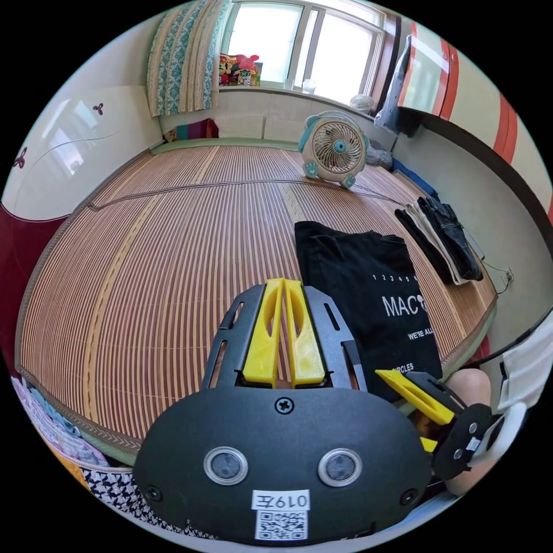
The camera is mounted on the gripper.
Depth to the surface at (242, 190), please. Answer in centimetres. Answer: 42.9
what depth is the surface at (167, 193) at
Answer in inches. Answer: 15.8
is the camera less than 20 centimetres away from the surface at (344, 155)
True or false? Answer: false
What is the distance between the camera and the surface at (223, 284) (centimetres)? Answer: 25.1
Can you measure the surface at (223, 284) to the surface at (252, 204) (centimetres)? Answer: 24.5
